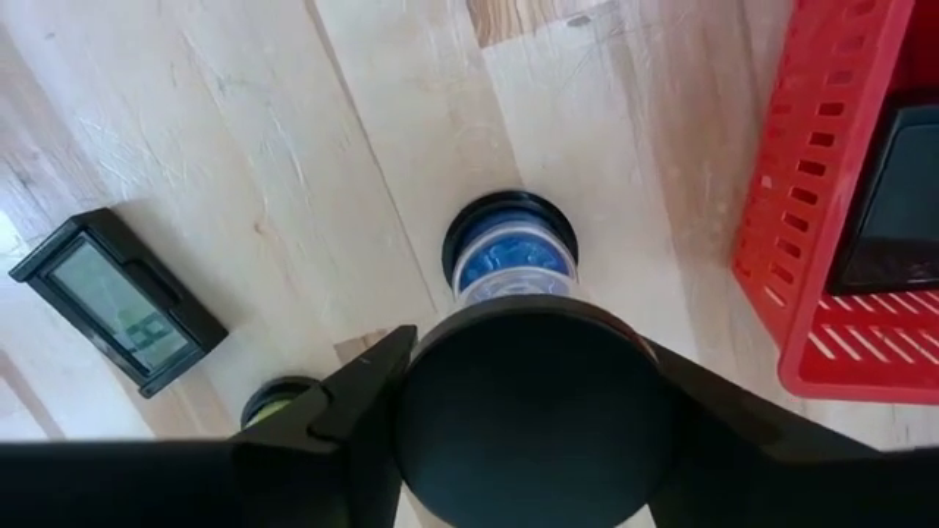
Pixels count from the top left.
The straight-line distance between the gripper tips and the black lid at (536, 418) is 0.039 metres.
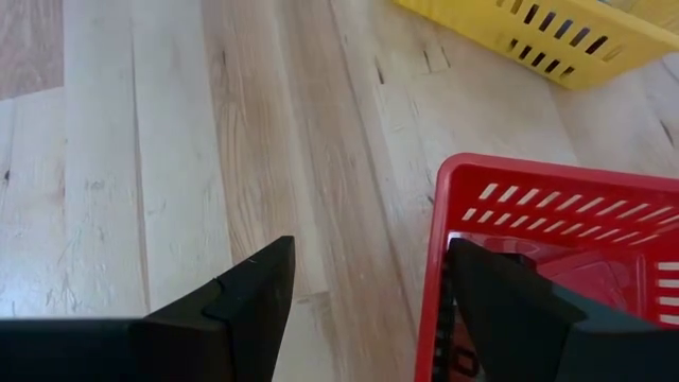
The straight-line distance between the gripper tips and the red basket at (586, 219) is 0.086 metres.
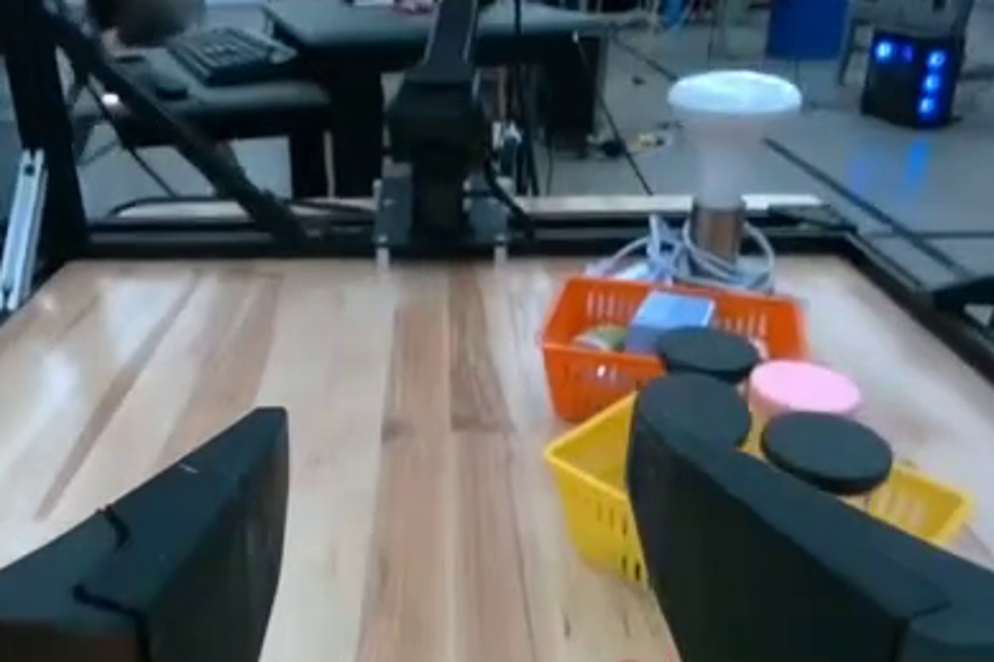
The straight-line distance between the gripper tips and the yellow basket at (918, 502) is 0.351 metres.
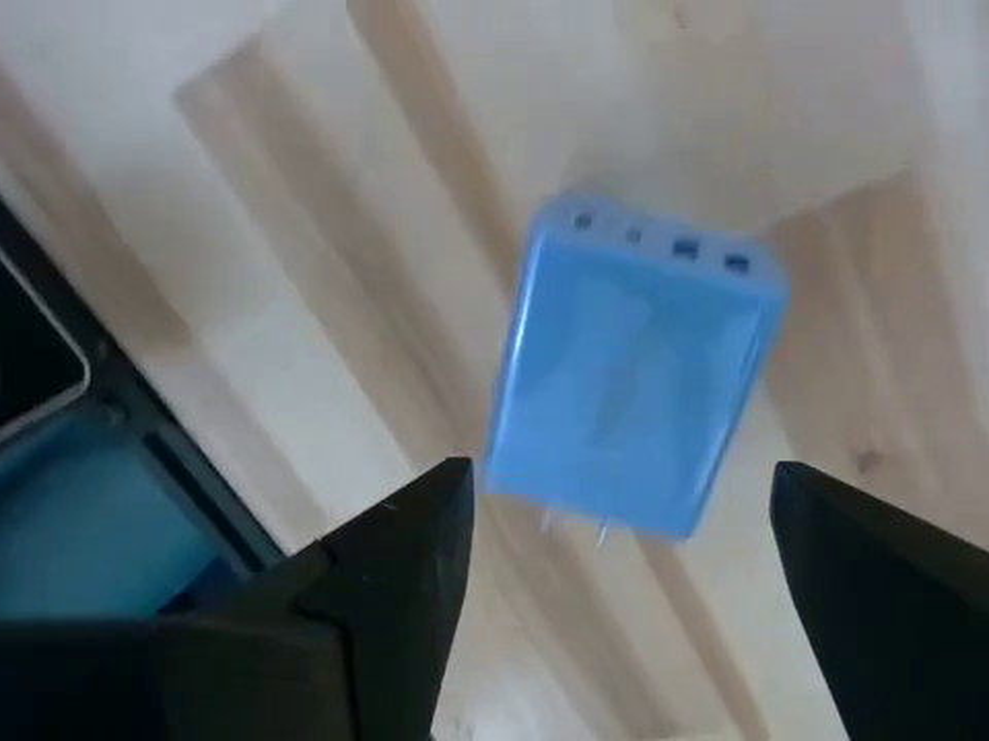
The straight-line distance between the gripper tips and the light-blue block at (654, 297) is 0.031 metres.
